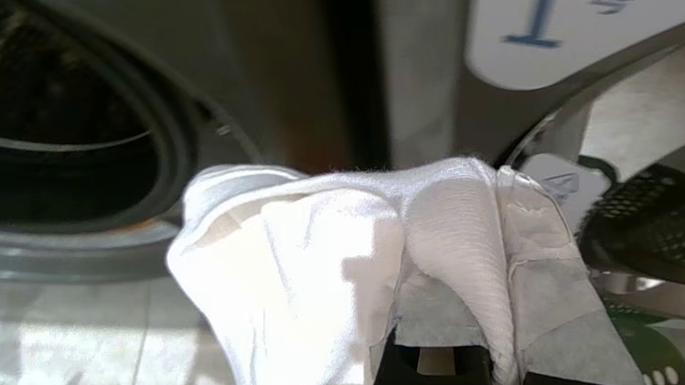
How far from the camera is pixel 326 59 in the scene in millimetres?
377

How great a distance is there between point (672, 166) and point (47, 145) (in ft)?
2.069

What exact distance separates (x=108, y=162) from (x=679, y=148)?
1.852 feet

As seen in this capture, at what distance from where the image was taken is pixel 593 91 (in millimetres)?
286

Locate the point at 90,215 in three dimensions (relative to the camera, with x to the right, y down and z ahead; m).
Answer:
(-0.254, 0.024, 0.659)

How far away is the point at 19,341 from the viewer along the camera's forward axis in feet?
3.278

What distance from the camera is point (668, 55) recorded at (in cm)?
25.3

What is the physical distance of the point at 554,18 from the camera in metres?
0.246

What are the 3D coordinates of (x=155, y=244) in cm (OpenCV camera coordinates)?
(-19.8, 5.7, 68.3)

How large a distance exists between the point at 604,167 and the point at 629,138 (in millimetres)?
35

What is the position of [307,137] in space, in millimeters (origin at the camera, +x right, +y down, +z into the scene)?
(-23, -39, 439)

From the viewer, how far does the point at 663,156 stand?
13.18 inches

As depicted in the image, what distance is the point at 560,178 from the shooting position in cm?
37.1

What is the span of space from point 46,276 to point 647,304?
647 millimetres

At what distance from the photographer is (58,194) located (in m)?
0.678

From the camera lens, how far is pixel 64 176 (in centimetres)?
68.8
